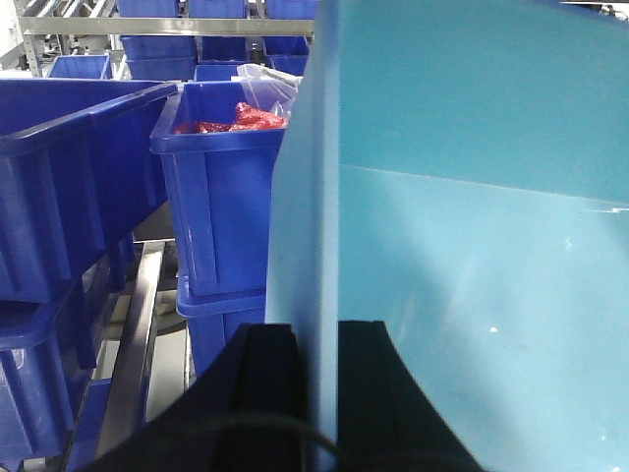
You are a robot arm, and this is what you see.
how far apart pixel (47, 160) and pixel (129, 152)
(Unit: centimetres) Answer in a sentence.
In the real scene, pixel (47, 160) and pixel (129, 152) are separated by 22.0 cm, point to point.
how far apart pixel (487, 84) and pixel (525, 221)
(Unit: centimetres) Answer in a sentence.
In the real scene, pixel (487, 84) and pixel (525, 221) are separated by 7.5 cm, point to point.
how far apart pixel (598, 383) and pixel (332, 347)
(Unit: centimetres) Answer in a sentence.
In the real scene, pixel (598, 383) and pixel (332, 347) are separated by 19.1 cm, point to point.
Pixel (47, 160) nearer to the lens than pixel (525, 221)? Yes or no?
No.
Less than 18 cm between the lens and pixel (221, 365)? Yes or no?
Yes.
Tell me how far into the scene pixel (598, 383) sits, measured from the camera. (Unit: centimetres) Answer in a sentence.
The distance from the camera to pixel (598, 383) comes out to 22.2 cm.
